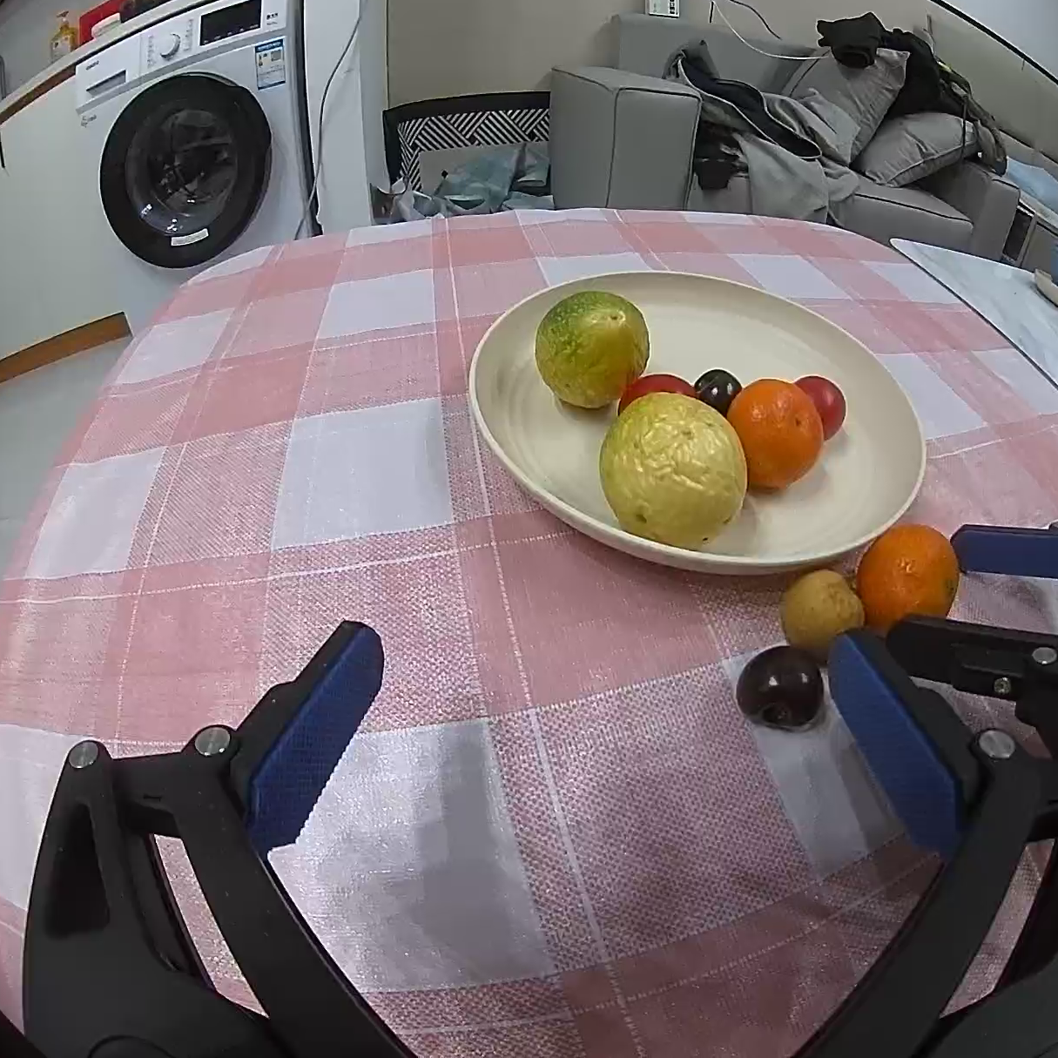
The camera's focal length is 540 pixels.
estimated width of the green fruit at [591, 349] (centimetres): 4
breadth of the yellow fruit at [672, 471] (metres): 0.05
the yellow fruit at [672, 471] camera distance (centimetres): 15
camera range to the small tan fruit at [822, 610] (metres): 0.15
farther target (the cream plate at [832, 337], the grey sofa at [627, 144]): grey sofa
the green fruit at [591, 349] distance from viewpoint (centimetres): 20
